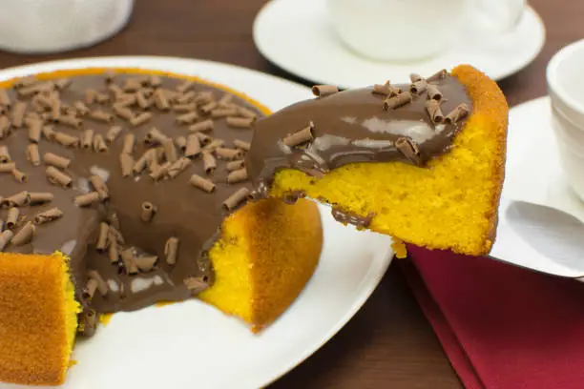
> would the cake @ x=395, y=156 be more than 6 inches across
No.
